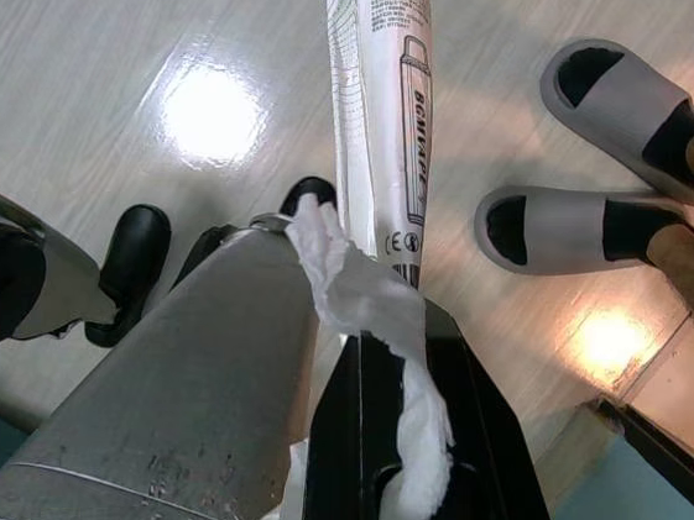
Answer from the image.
Where along the depth axis is pixel 530,162, counting from the camera? Give it in cm. Leave out the unit. Answer: 59.1
Pixel 135,32 is how far from the camera? Give it in cm. Leave out the unit. Answer: 61.2
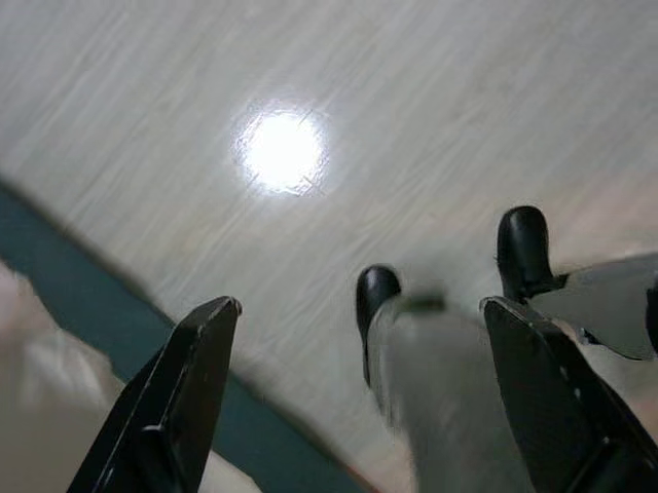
Where along the depth axis is pixel 516,313, counting from the camera? Give it in cm. Leave out the unit. Answer: 9.7
Pixel 362,47 is how far from the camera? Give it in cm. Leave out the unit. Answer: 60.6
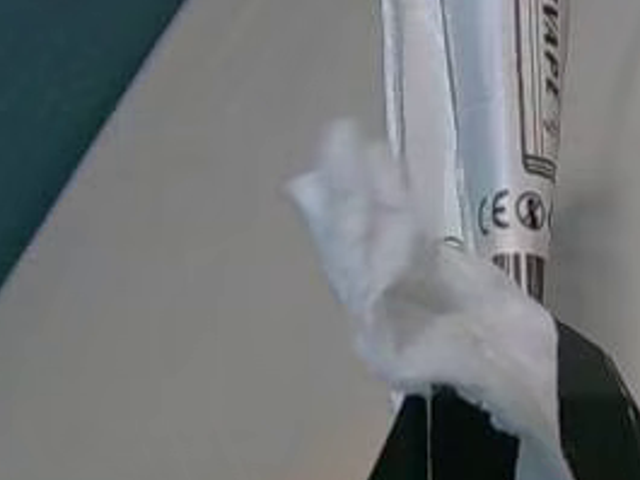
Where along the depth axis is pixel 184,418, counting from the camera? Give it in cm. Leave out the unit. Answer: 42.1
Pixel 448,112 is how far from the camera? Give it in cm. Leave out the unit. Answer: 11.5
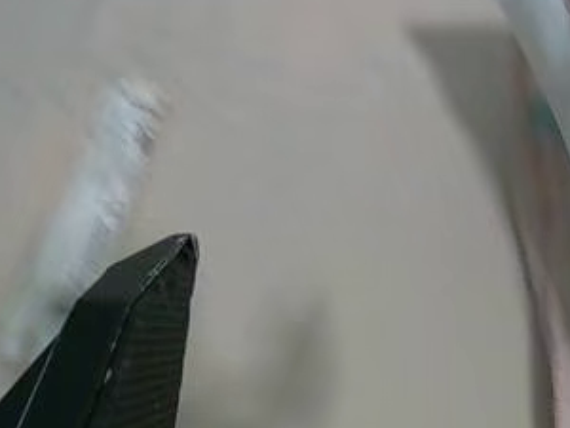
Where along the depth axis is pixel 162,343, counting from the camera? Give it in cm. Leave out the unit. Answer: 9.6
Pixel 375,413 is how far from the camera? Give it in cm. Leave out the unit. Answer: 35.9
